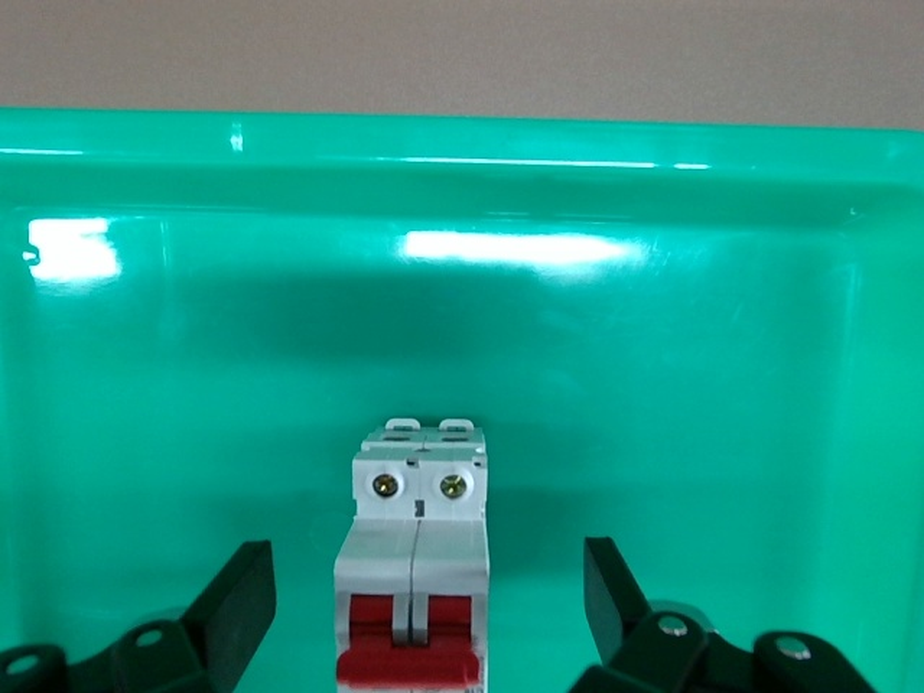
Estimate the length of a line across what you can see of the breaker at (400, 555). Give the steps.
Actual span ≈ 3.6 cm
Endpoints: (338, 555), (488, 555)
Apparent span = 488 - 338 = 150 px
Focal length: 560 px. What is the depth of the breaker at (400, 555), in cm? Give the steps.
Distance from the camera = focal length * actual span / apparent span = 560 * 3.6 / 150 = 13.4 cm
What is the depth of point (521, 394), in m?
0.187
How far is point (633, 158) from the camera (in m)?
0.149
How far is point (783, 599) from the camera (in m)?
0.196
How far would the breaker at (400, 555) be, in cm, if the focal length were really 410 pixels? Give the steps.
Distance from the camera = focal length * actual span / apparent span = 410 * 3.6 / 150 = 9.8 cm
